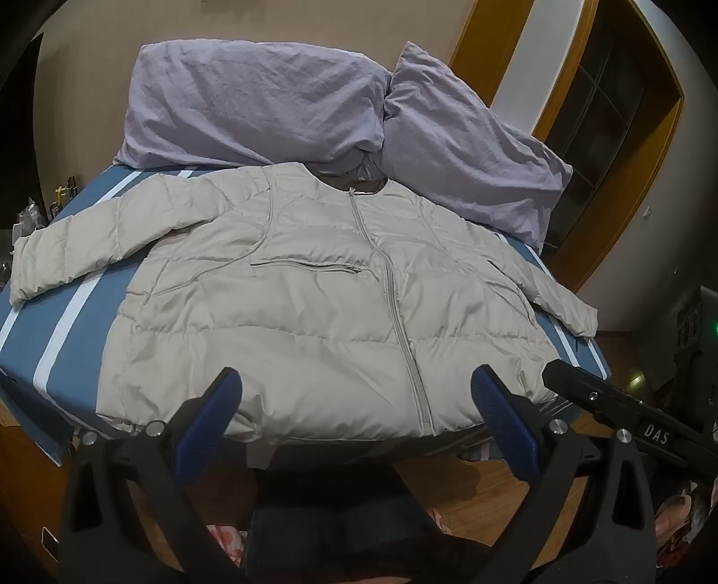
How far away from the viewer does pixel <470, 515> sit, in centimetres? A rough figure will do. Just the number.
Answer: 68
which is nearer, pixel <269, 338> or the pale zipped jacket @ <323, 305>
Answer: pixel <269, 338>
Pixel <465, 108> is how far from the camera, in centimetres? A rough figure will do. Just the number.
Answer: 50
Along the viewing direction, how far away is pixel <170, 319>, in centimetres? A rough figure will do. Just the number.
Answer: 21
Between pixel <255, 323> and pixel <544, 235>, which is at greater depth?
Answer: pixel <544, 235>
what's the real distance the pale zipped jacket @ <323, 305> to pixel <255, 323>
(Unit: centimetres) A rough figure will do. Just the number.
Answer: 7
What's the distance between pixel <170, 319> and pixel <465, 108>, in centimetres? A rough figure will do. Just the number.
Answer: 69
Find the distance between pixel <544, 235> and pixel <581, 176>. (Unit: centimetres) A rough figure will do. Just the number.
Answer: 84
